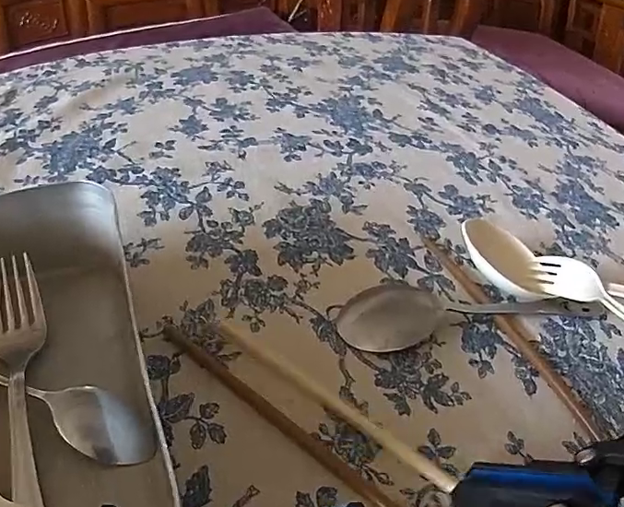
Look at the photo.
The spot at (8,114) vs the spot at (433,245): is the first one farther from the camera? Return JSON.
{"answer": true}

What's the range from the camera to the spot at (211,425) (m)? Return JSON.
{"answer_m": 0.219}

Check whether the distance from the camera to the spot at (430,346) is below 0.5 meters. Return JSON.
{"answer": true}

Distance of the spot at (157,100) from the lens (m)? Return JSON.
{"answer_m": 0.504}

